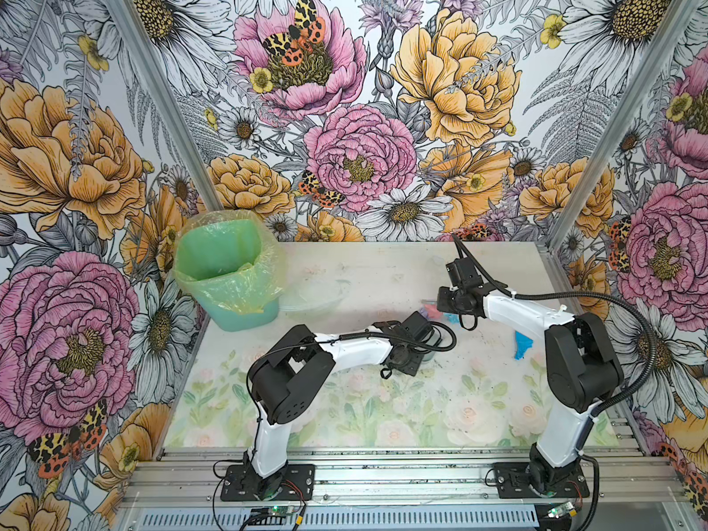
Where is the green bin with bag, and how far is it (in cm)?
(232, 262), 100.0 cm
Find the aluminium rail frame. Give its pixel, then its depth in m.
(357, 488), 0.749 m
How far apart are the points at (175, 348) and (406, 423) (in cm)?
65.1
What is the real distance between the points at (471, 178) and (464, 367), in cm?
58.3
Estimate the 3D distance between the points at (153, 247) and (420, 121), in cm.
76.6
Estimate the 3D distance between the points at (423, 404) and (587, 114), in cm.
90.2
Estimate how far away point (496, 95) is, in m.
0.882
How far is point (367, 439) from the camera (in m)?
0.818
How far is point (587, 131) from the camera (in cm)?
95.8
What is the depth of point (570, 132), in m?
0.961
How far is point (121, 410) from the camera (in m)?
0.728
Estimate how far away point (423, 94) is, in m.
0.878
